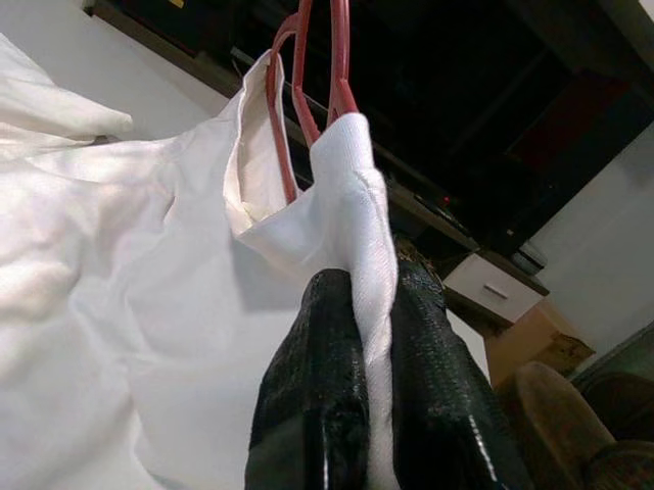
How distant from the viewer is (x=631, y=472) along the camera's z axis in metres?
1.016

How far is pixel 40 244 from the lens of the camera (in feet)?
0.752

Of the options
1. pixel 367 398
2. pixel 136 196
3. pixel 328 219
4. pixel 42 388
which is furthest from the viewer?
pixel 136 196

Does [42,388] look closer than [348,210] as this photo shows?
No

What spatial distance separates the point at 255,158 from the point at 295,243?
154mm

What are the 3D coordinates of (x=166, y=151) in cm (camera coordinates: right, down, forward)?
(-12.2, -6.7, 31.1)

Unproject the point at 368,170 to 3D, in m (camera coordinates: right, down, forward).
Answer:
(0.008, -0.013, 0.076)

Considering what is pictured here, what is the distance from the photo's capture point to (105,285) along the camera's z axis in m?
0.244

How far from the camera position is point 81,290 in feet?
0.776

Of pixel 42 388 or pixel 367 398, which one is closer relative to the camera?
pixel 367 398

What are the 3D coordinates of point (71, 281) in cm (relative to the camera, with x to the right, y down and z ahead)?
(-14.6, 2.3, 23.4)

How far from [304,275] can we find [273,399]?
0.055 meters

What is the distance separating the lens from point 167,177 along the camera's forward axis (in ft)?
0.961

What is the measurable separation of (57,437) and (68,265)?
9.5 centimetres

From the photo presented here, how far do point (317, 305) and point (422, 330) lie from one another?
0.69 inches

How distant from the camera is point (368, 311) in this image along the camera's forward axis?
69 millimetres

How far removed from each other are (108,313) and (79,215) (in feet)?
0.217

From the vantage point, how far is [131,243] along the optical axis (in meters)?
0.263

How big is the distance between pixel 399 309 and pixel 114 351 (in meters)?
0.202

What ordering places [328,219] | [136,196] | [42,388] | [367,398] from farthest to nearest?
[136,196]
[42,388]
[328,219]
[367,398]

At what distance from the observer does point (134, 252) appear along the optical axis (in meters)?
0.259

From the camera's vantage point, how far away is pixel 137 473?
189 millimetres

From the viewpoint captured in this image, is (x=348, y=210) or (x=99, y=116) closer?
(x=348, y=210)
